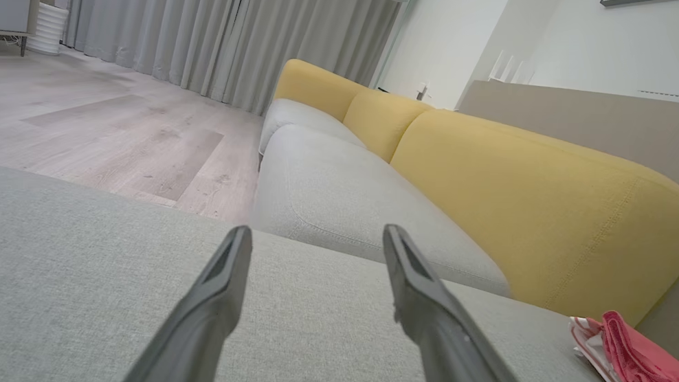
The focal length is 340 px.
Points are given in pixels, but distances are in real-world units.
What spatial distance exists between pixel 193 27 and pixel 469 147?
10.206 feet

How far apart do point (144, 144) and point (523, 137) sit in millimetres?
1561

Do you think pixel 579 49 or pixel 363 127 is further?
pixel 363 127

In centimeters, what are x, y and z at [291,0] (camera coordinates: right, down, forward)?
(-47.2, -186.6, 332.4)

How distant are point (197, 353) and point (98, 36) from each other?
405.5 cm

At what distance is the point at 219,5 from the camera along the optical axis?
3.21 m

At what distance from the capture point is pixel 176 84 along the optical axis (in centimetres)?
334.4

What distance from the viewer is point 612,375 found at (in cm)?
38.0

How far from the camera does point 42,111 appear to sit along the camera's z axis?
1.40 metres

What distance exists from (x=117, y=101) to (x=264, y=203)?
183.1 centimetres

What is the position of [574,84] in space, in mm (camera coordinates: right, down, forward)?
(1053, -476, 1577)

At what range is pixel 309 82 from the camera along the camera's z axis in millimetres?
2771

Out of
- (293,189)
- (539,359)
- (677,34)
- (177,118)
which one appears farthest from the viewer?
(177,118)

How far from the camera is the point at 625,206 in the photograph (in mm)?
697

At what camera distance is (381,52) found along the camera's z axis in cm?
366.7

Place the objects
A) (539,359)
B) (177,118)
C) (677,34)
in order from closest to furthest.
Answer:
(539,359) < (677,34) < (177,118)

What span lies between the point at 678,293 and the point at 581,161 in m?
0.37

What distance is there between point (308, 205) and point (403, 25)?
3.15 metres

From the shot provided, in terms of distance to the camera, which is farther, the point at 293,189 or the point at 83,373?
the point at 293,189

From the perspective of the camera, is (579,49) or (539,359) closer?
(539,359)

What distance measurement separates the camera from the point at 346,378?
0.791 feet

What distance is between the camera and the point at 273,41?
3410 millimetres

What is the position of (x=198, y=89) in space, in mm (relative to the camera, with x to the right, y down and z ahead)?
(-1454, -1050, 3412)
